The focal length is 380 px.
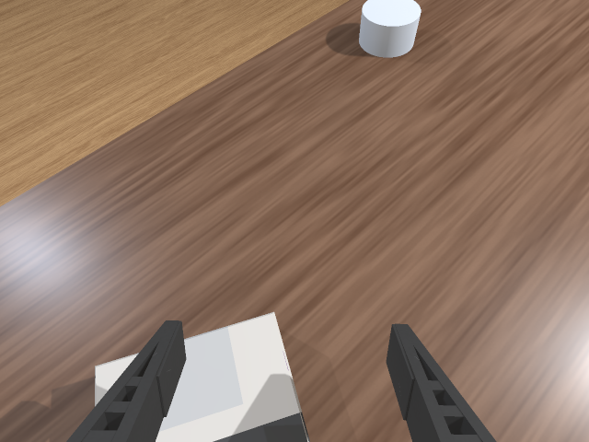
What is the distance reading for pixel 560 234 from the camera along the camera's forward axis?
18.6 centimetres

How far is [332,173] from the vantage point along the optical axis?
0.213m

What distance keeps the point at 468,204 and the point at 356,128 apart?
0.078 m

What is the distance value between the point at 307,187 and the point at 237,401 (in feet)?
0.375

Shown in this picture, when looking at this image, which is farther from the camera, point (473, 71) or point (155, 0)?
point (155, 0)

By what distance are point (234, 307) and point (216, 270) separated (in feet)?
0.069

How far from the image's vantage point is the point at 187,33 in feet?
4.533

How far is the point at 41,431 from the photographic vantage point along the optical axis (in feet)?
0.495

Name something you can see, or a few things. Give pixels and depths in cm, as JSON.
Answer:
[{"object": "cylinder", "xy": [388, 27], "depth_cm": 24.8}]

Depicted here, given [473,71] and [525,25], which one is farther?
[525,25]

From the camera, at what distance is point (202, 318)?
172 mm

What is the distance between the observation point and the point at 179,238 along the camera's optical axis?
0.640 feet

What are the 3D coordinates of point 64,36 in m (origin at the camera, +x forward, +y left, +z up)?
(1.409, 0.847, 0.681)

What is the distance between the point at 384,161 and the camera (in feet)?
0.709

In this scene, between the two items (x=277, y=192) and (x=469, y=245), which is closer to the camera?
(x=469, y=245)

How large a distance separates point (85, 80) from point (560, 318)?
4.773ft

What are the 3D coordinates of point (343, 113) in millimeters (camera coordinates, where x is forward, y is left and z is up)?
(238, -31, 67)

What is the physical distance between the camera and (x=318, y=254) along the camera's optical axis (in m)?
0.187
